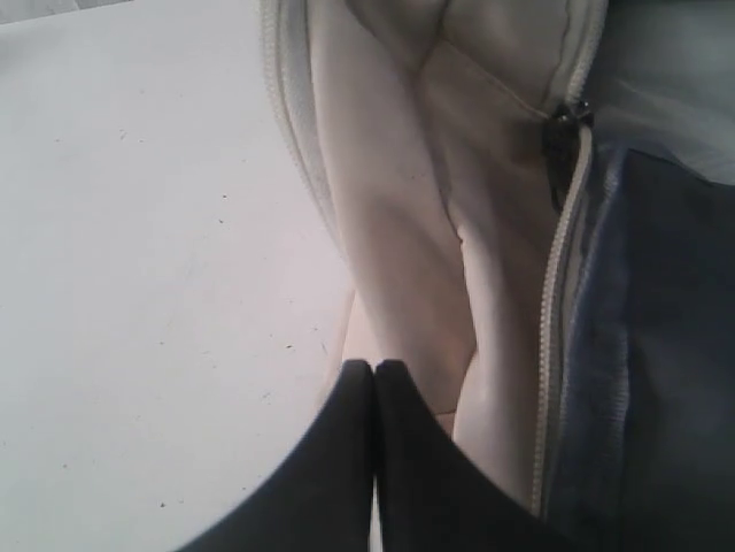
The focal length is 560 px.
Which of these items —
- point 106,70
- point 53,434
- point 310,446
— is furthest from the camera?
point 106,70

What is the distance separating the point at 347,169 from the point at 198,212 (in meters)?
0.257

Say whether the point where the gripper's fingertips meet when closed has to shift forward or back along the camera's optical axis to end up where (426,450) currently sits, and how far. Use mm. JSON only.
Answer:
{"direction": "back", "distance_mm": 38}

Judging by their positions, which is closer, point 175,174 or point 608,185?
point 608,185

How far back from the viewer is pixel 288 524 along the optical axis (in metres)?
0.063

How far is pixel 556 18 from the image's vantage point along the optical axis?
0.479 ft

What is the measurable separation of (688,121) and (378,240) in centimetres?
18.4

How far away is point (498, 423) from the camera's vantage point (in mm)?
133

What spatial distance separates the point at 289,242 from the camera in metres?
0.333

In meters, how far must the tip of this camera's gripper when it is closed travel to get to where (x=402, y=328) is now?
0.031

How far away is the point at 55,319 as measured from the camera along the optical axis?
0.323m

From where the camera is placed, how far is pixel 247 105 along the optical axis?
464 millimetres

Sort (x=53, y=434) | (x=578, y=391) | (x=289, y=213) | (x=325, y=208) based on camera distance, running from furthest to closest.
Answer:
(x=289, y=213), (x=53, y=434), (x=325, y=208), (x=578, y=391)

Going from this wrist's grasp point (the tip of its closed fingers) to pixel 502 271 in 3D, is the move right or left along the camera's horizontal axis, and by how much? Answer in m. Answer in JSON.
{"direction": "right", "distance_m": 0.032}

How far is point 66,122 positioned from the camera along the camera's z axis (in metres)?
0.502

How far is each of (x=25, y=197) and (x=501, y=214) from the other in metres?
0.397

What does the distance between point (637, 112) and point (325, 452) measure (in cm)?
24.0

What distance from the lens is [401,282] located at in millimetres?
145

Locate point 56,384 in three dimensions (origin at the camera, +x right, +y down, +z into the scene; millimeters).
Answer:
(-157, 69, 289)

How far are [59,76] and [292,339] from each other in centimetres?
46.4

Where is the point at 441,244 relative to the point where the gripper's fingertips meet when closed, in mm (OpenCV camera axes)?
(18, -33, 24)

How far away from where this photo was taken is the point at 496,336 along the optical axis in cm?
13.5

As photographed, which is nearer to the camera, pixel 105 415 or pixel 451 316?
pixel 451 316

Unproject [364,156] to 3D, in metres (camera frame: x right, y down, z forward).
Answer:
(0.000, -0.023, 0.138)

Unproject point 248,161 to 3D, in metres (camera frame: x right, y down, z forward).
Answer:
(-0.084, -0.063, 0.405)

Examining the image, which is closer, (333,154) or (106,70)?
(333,154)

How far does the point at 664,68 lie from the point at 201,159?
0.989 feet
